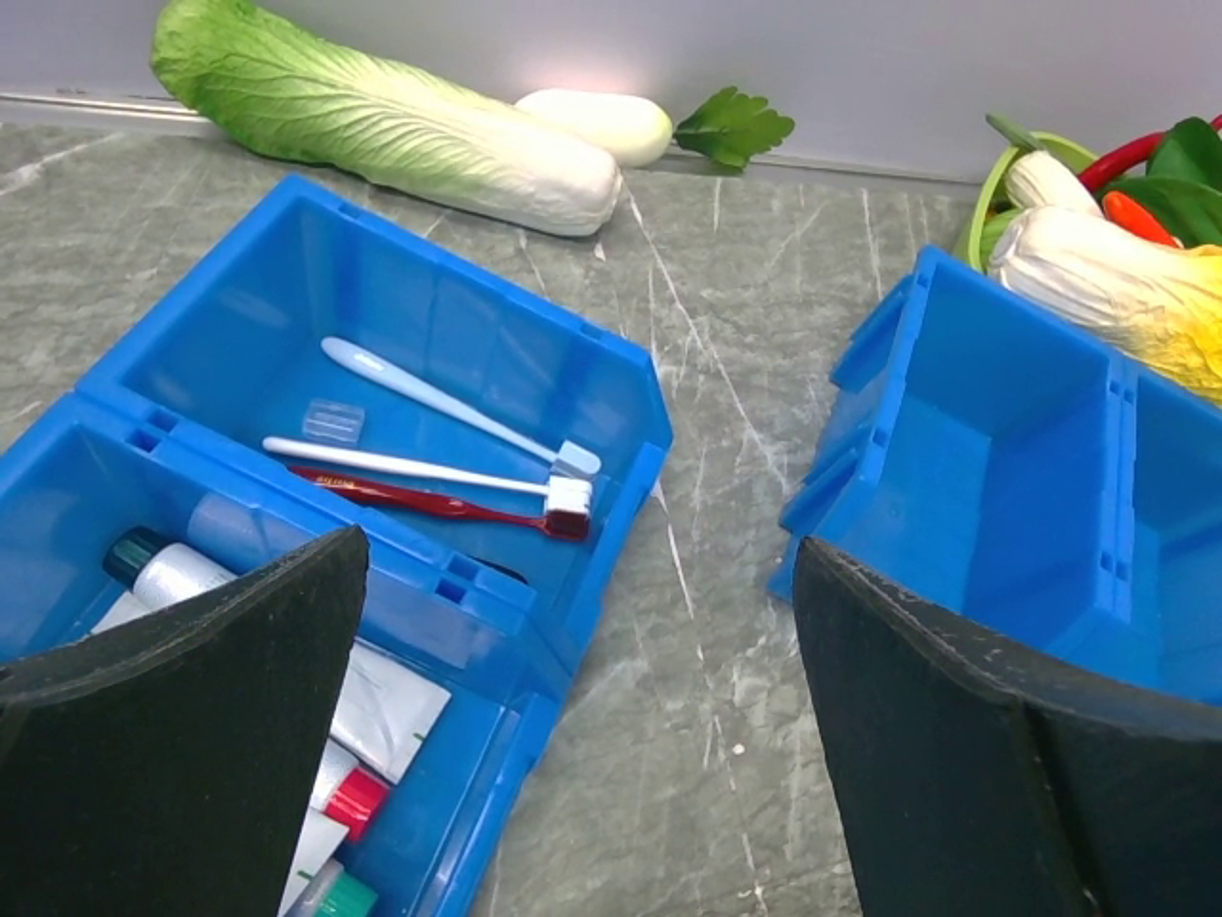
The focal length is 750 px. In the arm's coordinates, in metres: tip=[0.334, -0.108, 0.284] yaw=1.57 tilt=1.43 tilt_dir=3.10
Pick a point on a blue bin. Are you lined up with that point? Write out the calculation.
Blue bin: pixel (478, 306)
Spot straight below the gripper: (450, 765)
Gap right in the picture ≈ -0.019 m (measured parallel to the ground, though from here the point appears right of the landing spot)
Gap up in the picture ≈ 0.208 m
Picture right, in the arm's axes = (cos(yaw), sin(yaw)) = (cos(1.57), sin(1.57)) = (0.001, 1.000)
Picture up, in the arm's axes = (-sin(yaw), cos(yaw)) = (-1.000, 0.001)
Move = gap right × picture right + gap up × picture up = -0.019 × (0.001, 1.000) + 0.208 × (-1.000, 0.001) = (-0.208, -0.019) m
Target = tip + move = (0.334, -0.108) + (-0.208, -0.019) = (0.126, -0.127) m
Length of the move = √((-0.208)² + (-0.019)²) = 0.209 m
Lined up (within 0.02 m)? 0.209 ≥ 0.02, so no
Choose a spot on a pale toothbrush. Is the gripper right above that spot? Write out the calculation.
Pale toothbrush: pixel (449, 402)
Spot straight below the gripper: (450, 765)
Gap right in the picture ≈ -0.025 m
Gap up in the picture ≈ 0.203 m
Picture right, in the arm's axes = (cos(yaw), sin(yaw)) = (cos(1.57), sin(1.57)) = (0.001, 1.000)
Picture up, in the arm's axes = (-sin(yaw), cos(yaw)) = (-1.000, 0.001)
Move = gap right × picture right + gap up × picture up = -0.025 × (0.001, 1.000) + 0.203 × (-1.000, 0.001) = (-0.203, -0.025) m
Target = tip + move = (0.334, -0.108) + (-0.203, -0.025) = (0.131, -0.133) m
Length of the move = √((-0.203)² + (-0.025)²) = 0.205 m
Lined up (within 0.02 m)? 0.205 ≥ 0.02, so no
